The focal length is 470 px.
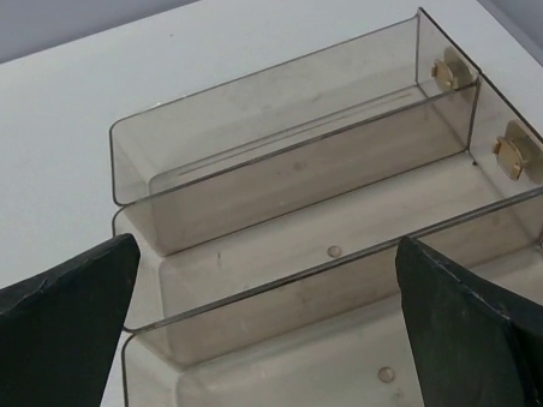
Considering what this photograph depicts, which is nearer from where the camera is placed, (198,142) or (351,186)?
(351,186)

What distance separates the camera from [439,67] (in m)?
0.318

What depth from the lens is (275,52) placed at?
16.73 inches

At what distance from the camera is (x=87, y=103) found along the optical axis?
440mm

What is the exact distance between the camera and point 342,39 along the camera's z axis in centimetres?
41.8

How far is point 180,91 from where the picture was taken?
0.419 meters

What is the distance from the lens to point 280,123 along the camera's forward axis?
351mm

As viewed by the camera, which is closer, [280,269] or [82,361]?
[82,361]

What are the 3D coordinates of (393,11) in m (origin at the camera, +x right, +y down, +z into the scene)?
(0.112, -0.177, 0.426)

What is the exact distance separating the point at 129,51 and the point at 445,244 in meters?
0.377

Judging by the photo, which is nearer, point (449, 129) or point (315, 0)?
point (449, 129)

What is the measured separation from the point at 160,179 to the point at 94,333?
0.246 m

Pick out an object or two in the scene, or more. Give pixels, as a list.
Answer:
- clear tray (272,102)

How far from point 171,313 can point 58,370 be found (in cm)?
19.4

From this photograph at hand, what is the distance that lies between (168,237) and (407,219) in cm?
15.0

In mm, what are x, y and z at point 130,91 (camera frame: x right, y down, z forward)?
(-130, -103, 436)

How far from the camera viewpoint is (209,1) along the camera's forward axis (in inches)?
19.69

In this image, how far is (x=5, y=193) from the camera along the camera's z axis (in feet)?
1.283
